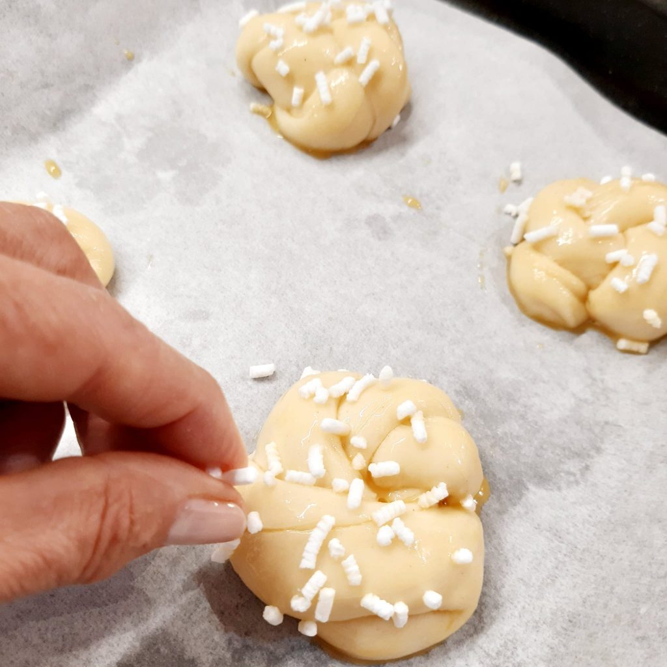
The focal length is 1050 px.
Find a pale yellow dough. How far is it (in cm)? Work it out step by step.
Pixel: (357, 524)
Edges: (343, 372), (395, 656)
Apparent size = sqrt((395 - 343)^2 + (656 - 372)^2) = 289 px
True size: about 5.8 cm
Distance from the camera = focal length * true size / apparent size = 1050 * 5.8 / 289 = 21.1 cm
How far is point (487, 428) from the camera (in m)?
0.249
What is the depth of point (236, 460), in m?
0.189
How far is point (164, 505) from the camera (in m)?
0.167
